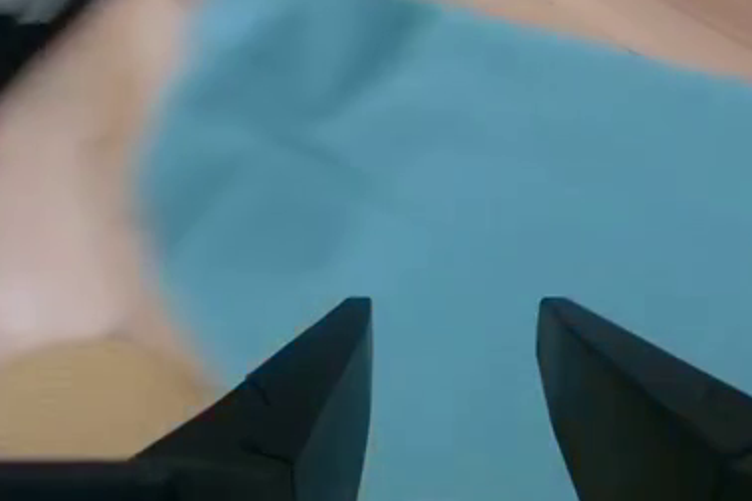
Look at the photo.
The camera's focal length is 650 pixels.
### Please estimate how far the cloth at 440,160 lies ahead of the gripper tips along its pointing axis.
16.3 centimetres

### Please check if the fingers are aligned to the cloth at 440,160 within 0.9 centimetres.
No

